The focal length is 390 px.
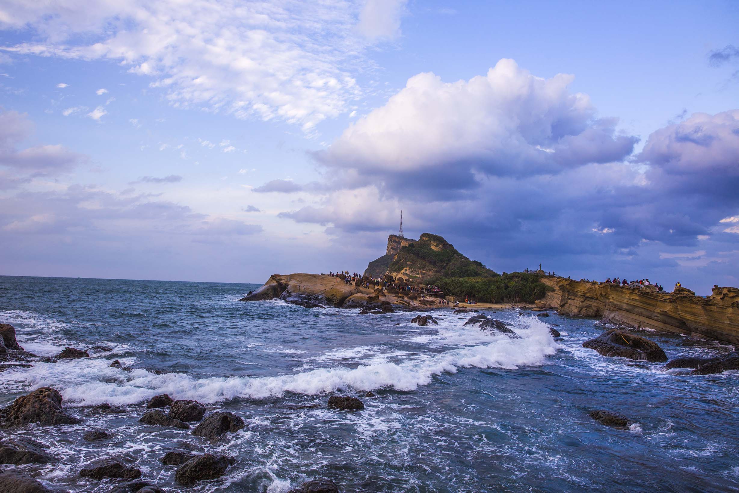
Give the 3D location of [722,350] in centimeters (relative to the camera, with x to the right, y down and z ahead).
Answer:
(2122, 624, 2362)

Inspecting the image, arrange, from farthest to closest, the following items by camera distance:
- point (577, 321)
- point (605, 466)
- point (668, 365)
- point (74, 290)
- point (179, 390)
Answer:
point (74, 290), point (577, 321), point (668, 365), point (179, 390), point (605, 466)

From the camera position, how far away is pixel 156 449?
28.1ft

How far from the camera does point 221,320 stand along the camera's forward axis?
117 ft

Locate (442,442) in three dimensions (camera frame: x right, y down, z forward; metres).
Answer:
(1.75, 4.69, 9.44)

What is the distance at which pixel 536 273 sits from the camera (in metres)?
74.0

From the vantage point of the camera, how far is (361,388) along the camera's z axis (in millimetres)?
14008

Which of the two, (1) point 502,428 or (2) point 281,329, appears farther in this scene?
(2) point 281,329

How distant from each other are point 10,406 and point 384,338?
2023 cm

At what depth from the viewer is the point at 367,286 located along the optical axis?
63.8 metres

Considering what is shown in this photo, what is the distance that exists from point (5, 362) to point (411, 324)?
1122 inches

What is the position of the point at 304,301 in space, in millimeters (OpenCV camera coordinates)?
(-8947, 7566, 53938)

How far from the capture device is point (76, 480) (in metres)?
7.16

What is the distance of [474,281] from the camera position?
75438 millimetres

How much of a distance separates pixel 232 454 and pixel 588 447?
8187 mm

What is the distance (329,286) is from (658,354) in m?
41.9

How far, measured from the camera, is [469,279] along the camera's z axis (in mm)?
78688

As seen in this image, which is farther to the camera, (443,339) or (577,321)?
(577,321)

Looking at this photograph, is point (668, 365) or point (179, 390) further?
point (668, 365)

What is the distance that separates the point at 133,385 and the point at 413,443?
962 cm

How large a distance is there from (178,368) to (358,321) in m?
23.9

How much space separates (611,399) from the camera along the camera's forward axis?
13.5m

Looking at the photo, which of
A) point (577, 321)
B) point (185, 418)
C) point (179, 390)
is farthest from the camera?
point (577, 321)
